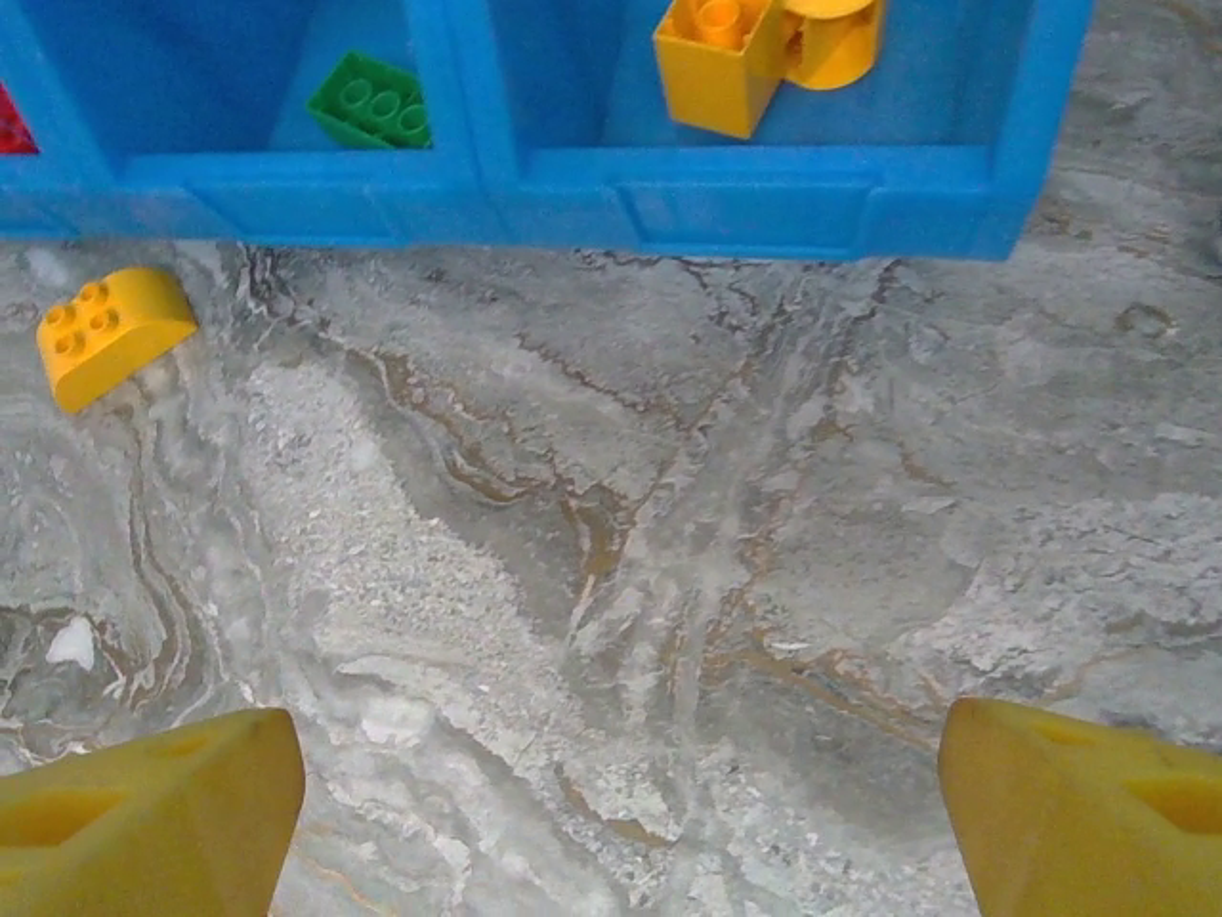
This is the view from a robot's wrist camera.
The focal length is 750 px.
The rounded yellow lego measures 3.8 centimeters across.
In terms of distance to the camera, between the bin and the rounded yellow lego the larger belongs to the rounded yellow lego.
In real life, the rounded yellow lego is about 6.0 centimeters long.
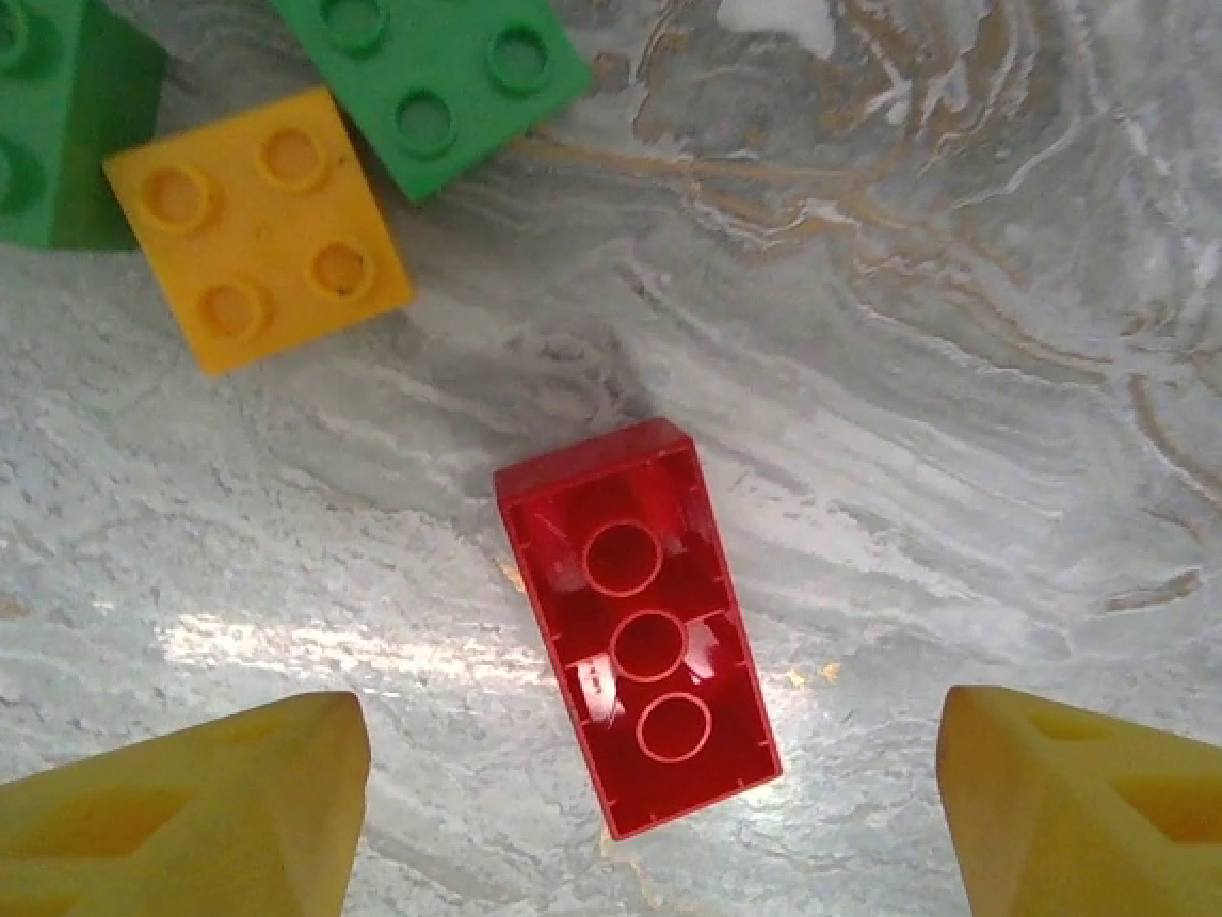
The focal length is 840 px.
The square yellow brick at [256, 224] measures 3.1 centimeters across.
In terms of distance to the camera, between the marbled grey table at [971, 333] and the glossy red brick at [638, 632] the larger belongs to the marbled grey table.
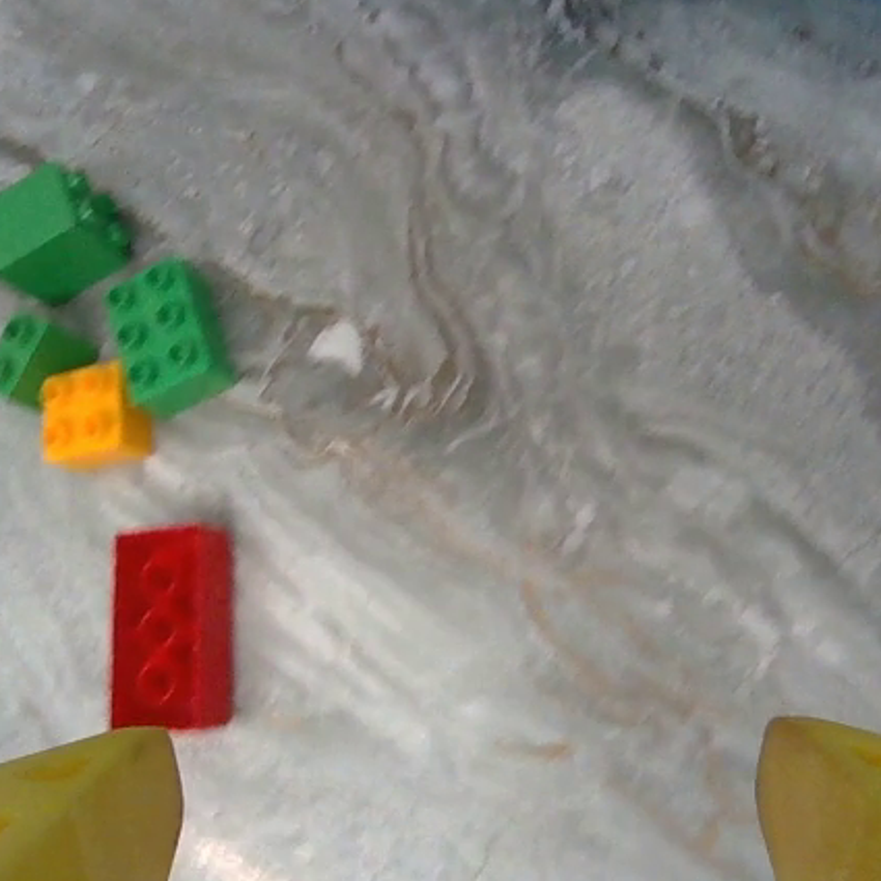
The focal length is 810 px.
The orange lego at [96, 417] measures 3.2 centimeters across.
